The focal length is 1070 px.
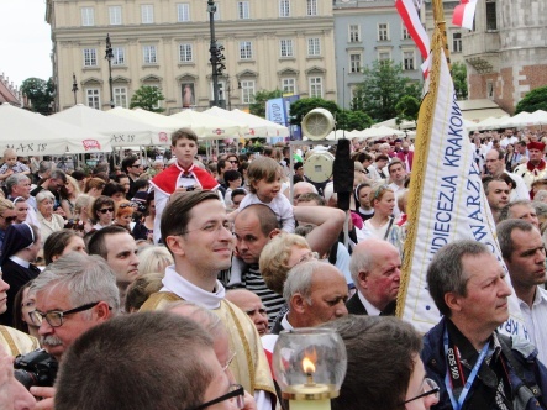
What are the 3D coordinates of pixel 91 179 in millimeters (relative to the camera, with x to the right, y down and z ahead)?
(-2569, -359, 15113)

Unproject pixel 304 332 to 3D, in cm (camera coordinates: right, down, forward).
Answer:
(6, 24, 205)

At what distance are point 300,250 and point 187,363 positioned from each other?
3.75 metres

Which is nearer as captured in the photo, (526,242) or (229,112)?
(526,242)

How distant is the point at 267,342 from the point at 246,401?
5.13 ft

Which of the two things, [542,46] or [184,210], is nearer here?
[184,210]

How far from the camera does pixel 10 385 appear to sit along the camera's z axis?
130 inches

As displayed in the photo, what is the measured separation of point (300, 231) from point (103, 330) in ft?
17.6

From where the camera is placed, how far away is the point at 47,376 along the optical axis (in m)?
3.81

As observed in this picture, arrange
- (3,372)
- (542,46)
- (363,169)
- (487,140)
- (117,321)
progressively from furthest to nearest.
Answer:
(542,46), (487,140), (363,169), (3,372), (117,321)

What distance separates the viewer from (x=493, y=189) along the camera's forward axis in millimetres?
9997

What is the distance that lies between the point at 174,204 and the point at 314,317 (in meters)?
1.04

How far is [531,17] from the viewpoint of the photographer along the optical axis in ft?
227

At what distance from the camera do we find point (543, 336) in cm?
559

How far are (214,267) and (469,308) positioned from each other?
3.60 ft

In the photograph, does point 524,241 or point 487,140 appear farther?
point 487,140

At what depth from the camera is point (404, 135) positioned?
52302mm

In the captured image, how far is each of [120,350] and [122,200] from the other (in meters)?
9.44

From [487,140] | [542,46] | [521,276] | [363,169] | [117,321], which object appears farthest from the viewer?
[542,46]

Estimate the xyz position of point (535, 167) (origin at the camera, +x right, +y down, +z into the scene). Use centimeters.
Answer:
(362, -52, 1473)

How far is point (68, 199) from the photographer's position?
15.6 metres

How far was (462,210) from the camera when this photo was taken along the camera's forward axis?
6.08 m

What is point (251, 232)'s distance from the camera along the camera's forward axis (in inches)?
273
